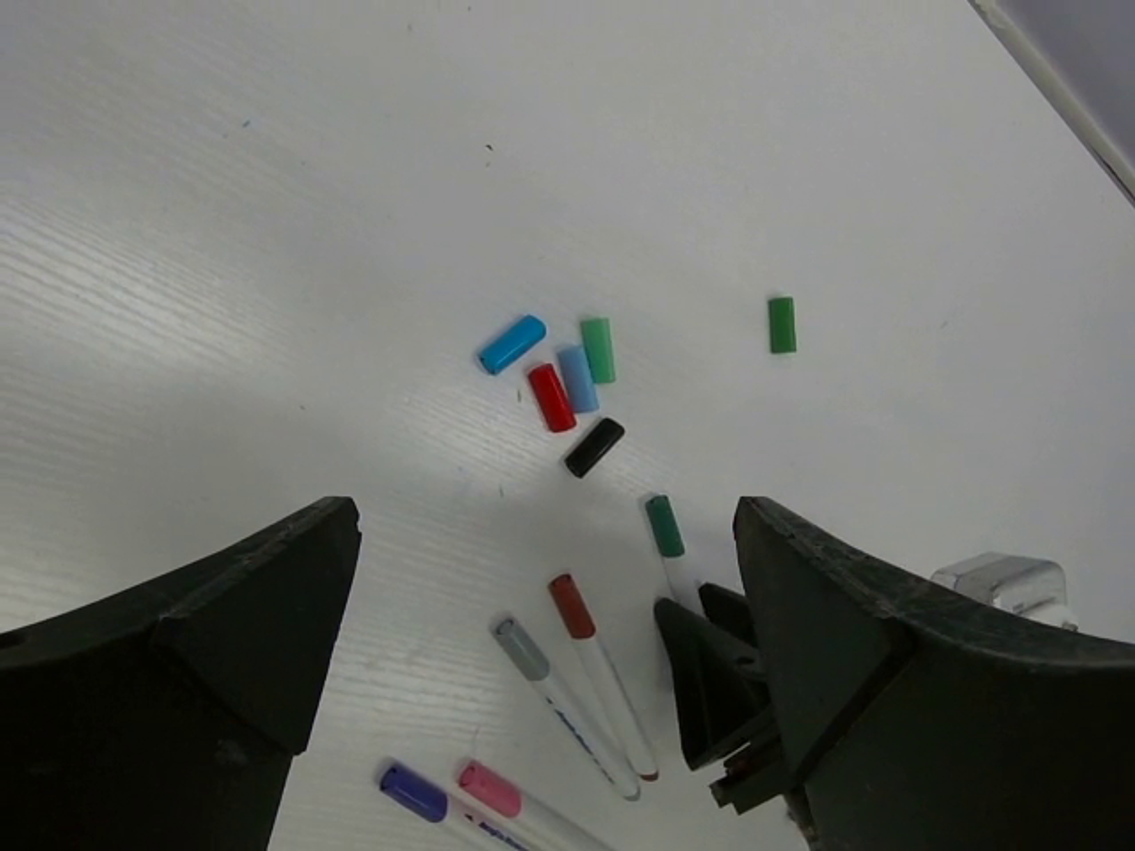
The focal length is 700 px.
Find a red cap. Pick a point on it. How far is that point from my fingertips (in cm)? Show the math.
Where the fingertips would meet: at (545, 511), depth ≈ 14.9 cm
Red cap: at (570, 601), depth ≈ 32.1 cm
Ahead = object depth − fingertip depth = 32.1 − 14.9 = 17.2 cm
Right of the fingertips ≈ 0.5 cm
Down from the fingertips ≈ 6.1 cm
Straight-line distance = √(ahead² + right² + down²) = √(17.2² + 0.5² + 6.1²) = 18.3 cm
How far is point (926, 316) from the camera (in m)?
0.438
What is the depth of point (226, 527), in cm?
25.6
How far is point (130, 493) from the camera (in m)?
0.241
